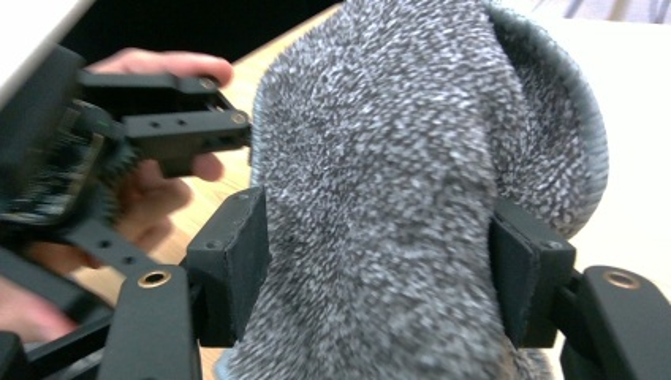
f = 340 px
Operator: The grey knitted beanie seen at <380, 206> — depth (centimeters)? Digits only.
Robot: 9.5
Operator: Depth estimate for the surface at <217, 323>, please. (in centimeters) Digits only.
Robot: 7.3
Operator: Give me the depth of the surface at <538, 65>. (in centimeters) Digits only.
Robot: 10.1
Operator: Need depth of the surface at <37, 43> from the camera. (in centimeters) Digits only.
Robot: 7.9
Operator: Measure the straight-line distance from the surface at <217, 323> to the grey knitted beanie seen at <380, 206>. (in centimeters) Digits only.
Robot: 5.0
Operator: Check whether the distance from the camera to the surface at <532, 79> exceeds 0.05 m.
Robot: yes
